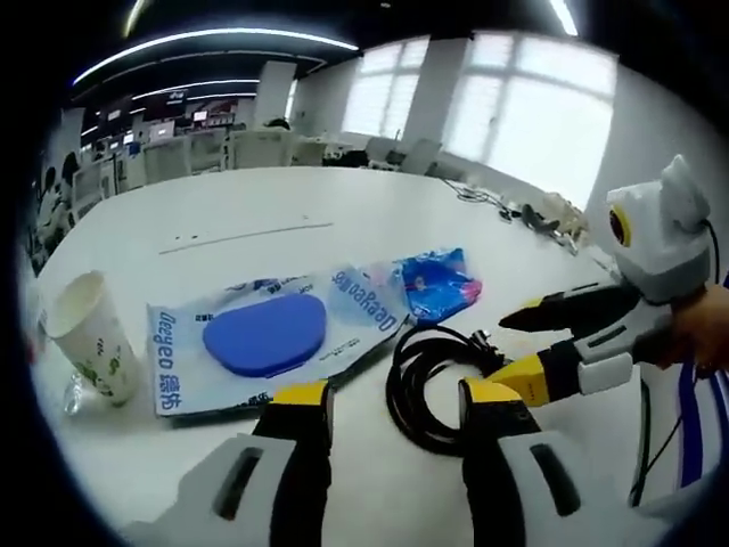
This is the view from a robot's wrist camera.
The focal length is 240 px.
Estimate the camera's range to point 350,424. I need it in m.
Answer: 0.139 m
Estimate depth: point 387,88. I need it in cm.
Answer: 283.5 cm
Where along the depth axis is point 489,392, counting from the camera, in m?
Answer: 0.089 m
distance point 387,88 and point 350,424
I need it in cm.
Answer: 407.1 cm
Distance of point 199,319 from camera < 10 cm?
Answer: no
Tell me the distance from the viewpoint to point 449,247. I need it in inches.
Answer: 17.0 in
